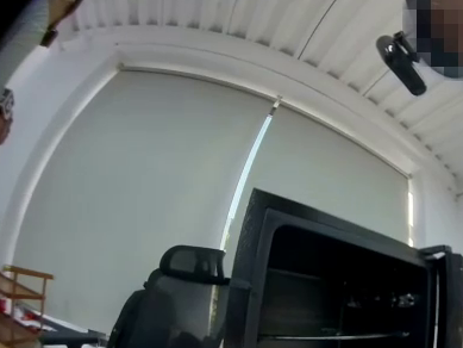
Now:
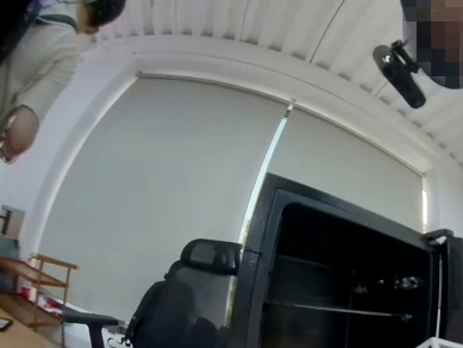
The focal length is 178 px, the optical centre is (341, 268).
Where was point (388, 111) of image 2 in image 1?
[376, 111]
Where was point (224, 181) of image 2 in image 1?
[205, 182]
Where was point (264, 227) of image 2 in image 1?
[254, 254]
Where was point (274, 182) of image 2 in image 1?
[263, 201]
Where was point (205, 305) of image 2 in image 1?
[187, 315]
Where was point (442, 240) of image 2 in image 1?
[439, 255]
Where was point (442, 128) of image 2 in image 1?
[429, 130]
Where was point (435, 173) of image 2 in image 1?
[421, 175]
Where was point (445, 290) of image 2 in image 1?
[443, 307]
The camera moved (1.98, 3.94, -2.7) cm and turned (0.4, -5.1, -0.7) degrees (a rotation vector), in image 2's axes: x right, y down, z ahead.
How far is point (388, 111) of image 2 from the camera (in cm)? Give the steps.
Same point in image 1: (376, 111)
Lens distortion: too large to triangulate
Depth ≈ 147.5 cm
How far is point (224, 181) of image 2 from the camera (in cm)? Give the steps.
Same point in image 1: (205, 182)
Lens distortion: too large to triangulate
Depth ≈ 106.0 cm
